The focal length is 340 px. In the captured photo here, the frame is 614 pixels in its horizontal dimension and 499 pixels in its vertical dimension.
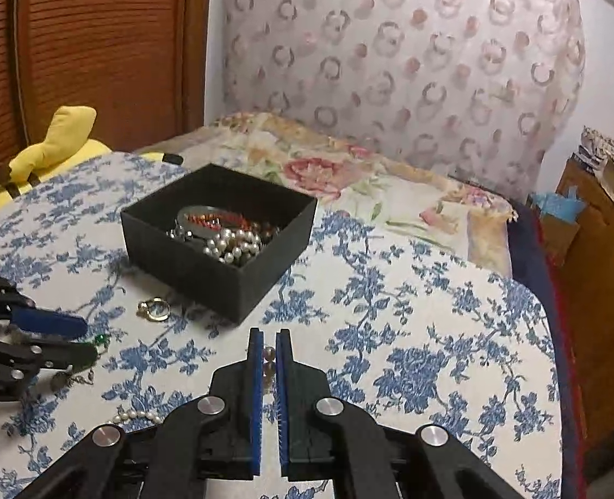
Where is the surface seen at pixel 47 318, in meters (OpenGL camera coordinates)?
(-0.179, -0.048, -0.178)

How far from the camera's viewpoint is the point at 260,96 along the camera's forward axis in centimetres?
210.9

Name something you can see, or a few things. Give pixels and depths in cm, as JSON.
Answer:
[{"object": "yellow plush toy", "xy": [54, 151], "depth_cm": 53.6}]

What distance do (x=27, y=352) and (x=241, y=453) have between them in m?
0.17

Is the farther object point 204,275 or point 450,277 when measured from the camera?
point 450,277

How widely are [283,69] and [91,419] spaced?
86.71 inches

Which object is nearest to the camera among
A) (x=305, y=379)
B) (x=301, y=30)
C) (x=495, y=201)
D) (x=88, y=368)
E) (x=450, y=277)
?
(x=305, y=379)

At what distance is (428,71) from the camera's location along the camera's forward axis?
5.523 feet

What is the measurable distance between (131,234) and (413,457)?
264mm

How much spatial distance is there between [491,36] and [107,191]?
204.2cm

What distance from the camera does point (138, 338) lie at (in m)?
0.22

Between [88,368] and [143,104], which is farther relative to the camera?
[143,104]

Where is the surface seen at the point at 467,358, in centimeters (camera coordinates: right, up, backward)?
(14.1, -9.1, -25.5)

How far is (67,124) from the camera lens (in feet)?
1.77

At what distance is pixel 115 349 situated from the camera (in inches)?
8.22

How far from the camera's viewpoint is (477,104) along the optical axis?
5.474 ft

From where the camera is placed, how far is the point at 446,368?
243 millimetres

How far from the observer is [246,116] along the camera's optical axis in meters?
1.39
